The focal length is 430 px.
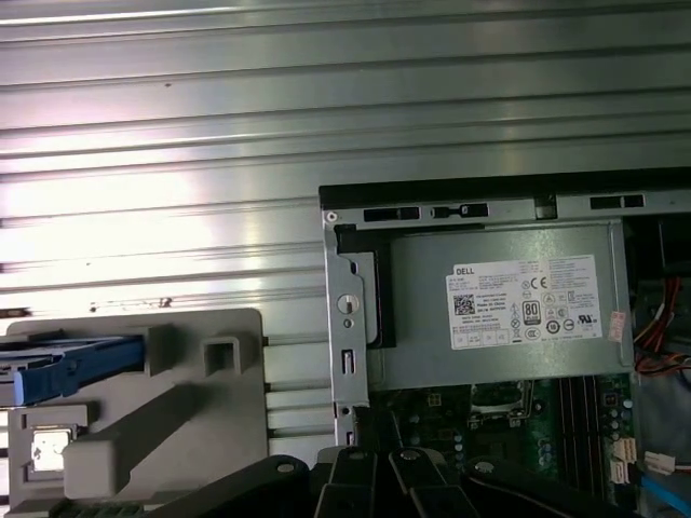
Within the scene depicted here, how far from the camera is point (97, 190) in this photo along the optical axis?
14.82 inches

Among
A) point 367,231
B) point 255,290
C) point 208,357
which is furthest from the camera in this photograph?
point 255,290

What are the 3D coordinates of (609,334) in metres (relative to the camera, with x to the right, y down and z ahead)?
(0.134, 0.035, 0.215)

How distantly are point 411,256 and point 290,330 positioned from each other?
18.8cm

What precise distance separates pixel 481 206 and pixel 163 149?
29.5 cm

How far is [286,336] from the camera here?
372mm

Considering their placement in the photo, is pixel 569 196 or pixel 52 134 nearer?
pixel 569 196

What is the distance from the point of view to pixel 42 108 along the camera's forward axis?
0.379m

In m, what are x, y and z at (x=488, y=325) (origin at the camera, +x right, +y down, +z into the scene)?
(0.072, 0.031, 0.215)

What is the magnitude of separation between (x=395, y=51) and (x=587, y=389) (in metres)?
0.336

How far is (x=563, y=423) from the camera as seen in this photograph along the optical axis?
34.9 cm

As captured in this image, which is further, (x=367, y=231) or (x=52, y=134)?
(x=52, y=134)

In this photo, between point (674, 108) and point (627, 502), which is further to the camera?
point (674, 108)

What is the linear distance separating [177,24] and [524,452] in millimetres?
481

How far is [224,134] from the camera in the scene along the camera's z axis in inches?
14.95

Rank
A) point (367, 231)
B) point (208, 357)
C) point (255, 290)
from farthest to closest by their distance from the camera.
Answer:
1. point (255, 290)
2. point (208, 357)
3. point (367, 231)

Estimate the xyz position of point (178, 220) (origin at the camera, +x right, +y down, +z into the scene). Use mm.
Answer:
(-147, -39, 376)

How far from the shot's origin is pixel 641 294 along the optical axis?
34.0cm

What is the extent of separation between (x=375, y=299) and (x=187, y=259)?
0.760 ft

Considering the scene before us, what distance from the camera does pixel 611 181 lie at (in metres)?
0.209

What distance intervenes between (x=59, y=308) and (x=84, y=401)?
85 mm

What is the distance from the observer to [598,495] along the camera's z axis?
0.347m

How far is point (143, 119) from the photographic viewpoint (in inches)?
14.93
